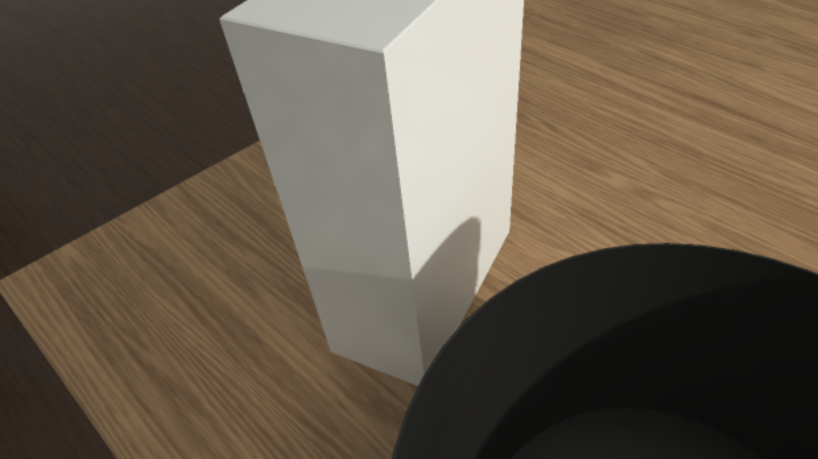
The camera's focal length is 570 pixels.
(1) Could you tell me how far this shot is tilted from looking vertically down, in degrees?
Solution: 45
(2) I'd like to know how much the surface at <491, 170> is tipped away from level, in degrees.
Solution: 90
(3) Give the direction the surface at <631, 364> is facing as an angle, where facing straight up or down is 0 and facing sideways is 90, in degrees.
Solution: 74
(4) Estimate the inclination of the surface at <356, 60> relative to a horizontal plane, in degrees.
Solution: 90
